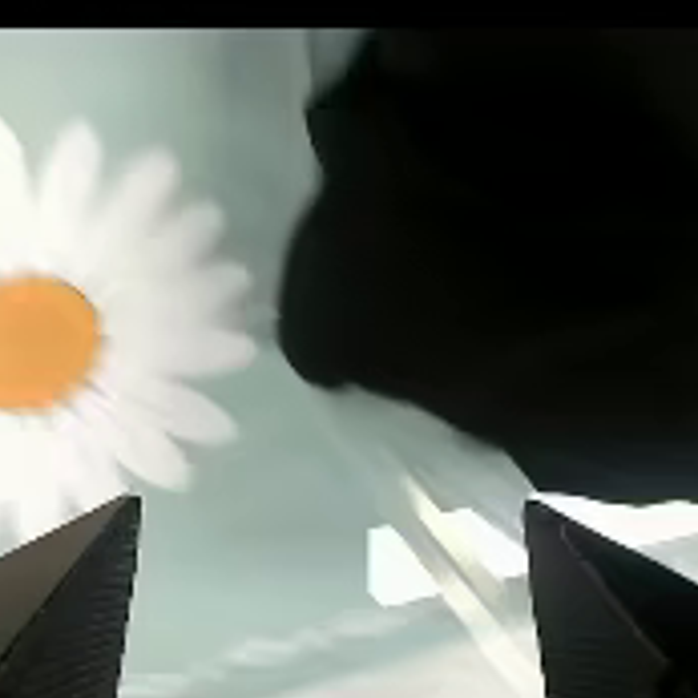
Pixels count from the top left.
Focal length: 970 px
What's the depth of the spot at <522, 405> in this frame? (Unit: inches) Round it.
~12 in
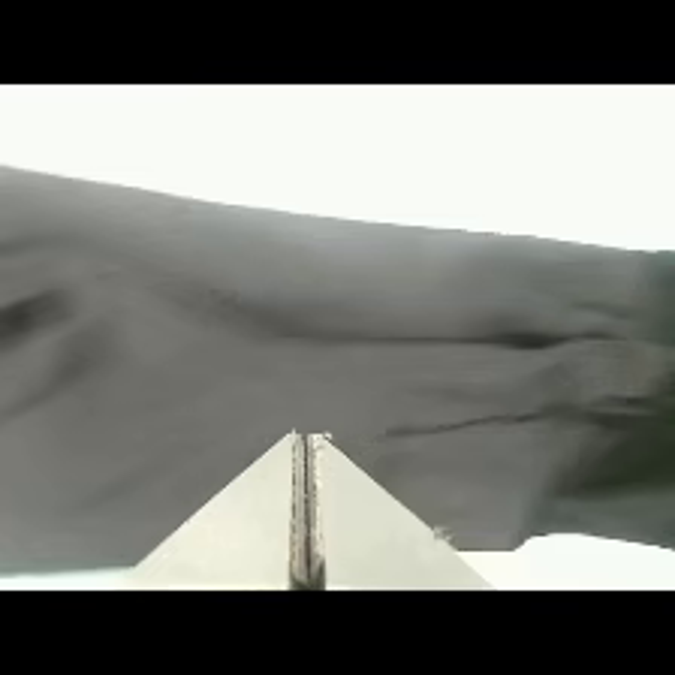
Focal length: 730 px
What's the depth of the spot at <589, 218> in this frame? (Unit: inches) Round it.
~16 in
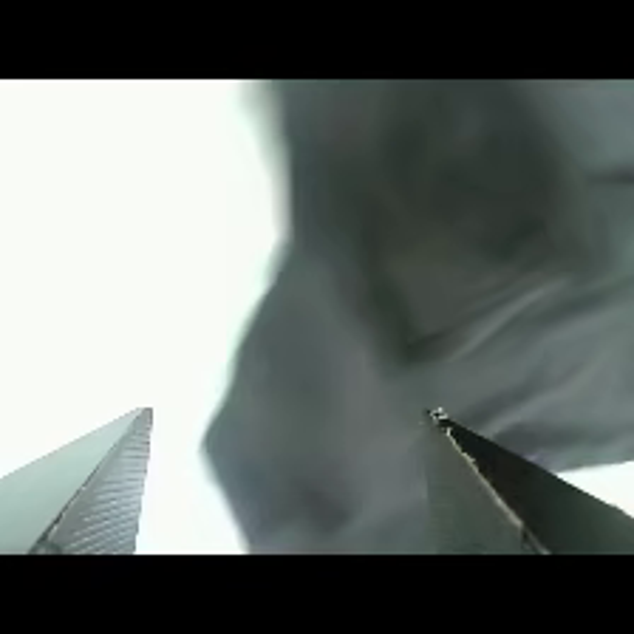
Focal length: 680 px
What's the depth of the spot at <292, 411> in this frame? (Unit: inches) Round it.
~11 in
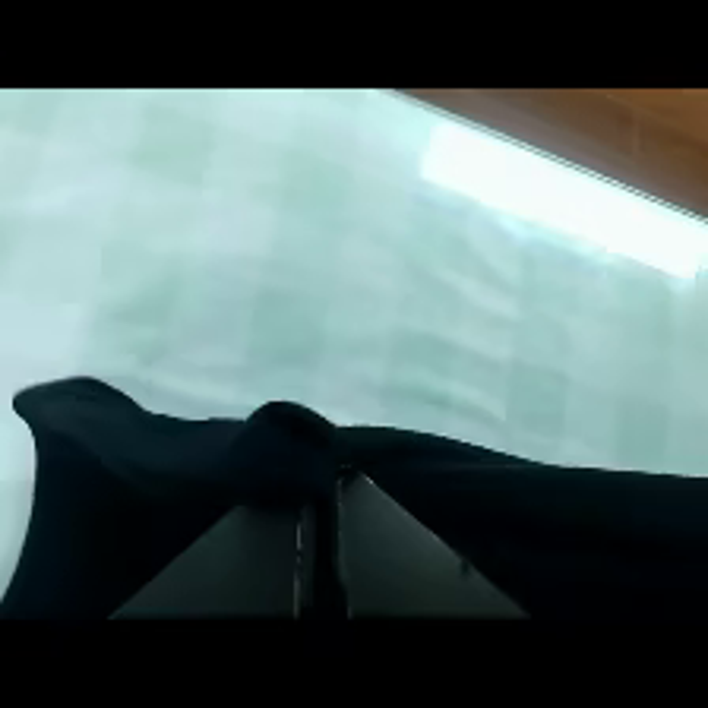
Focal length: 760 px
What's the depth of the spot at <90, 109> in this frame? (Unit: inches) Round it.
~14 in
